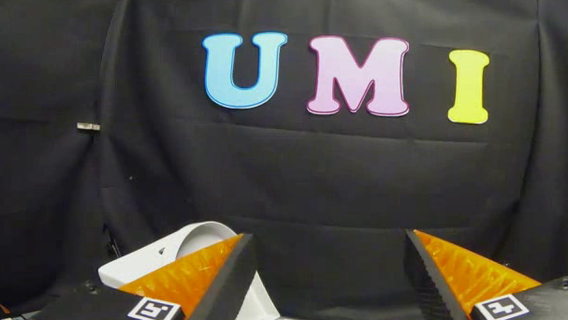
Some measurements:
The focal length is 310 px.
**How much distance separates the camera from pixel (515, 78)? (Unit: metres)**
0.934 m.

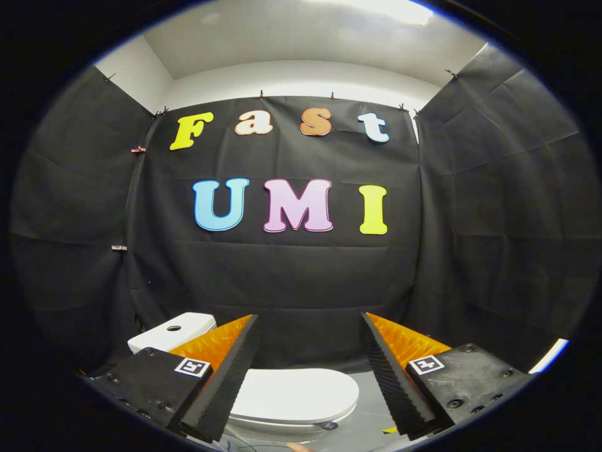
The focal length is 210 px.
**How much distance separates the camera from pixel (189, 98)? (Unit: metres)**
1.367 m.

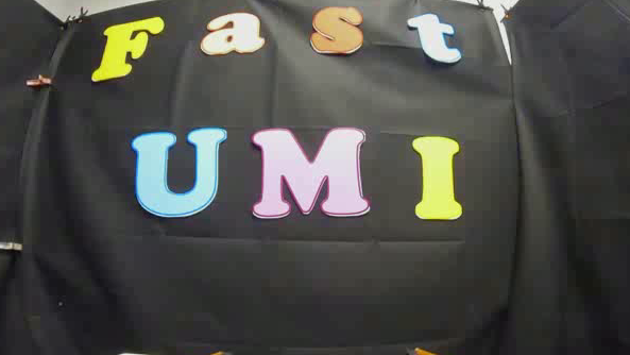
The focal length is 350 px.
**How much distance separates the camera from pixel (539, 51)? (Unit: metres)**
1.211 m.

